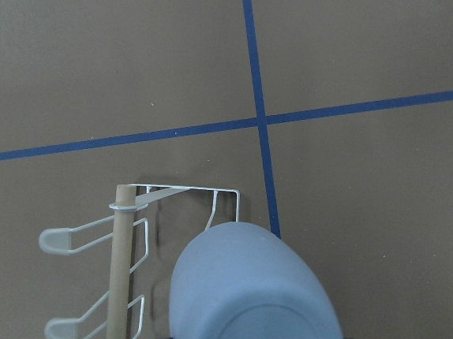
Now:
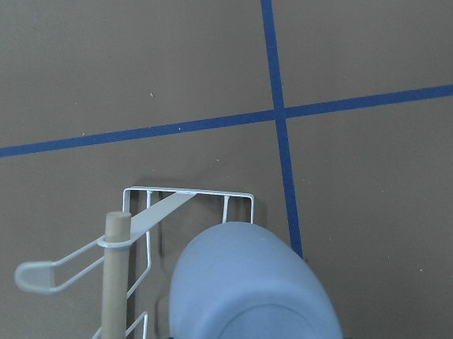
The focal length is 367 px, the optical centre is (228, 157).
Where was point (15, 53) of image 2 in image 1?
[35, 68]
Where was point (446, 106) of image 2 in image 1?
[400, 115]
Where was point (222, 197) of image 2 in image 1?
[211, 192]
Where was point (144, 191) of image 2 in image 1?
[144, 188]
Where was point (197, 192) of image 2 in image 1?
[190, 187]
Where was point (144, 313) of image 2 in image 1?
[142, 296]
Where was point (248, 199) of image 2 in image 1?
[235, 194]
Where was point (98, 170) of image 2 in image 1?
[103, 169]
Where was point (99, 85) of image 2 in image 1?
[107, 96]
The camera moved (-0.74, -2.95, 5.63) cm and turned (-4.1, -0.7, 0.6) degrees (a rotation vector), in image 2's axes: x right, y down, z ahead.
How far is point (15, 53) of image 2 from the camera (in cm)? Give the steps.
Match in image 1: (35, 68)
Lens distortion: small
Without the rotation = (35, 68) rotated by (4.1, 0.7, -0.6) degrees = (36, 42)
Parallax in x = 36 - 15 = 21 px
Pixels from centre = 36 - 228 = -192 px
Depth = (focal length * move right - pixels from centre * move ahead) / parallax = (367 * (-0.74) - (-192) * 5.63) / 21 = (-271.58 - (-1080.96)) / 21 = 809.38 / 21 = 38.5 cm
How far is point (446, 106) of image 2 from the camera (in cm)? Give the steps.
Match in image 1: (400, 115)
Lens distortion: small
Without the rotation = (400, 115) rotated by (4.1, 0.7, -0.6) degrees = (407, 86)
Parallax in x = 407 - 446 = -39 px
Pixels from centre = 407 - 228 = 179 px
Depth = (focal length * move right - pixels from centre * move ahead) / parallax = (367 * (-0.74) - 179 * 5.63) / (-39) = (-271.58 - 1007.77) / (-39) = -1279.35 / (-39) = 32.8 cm
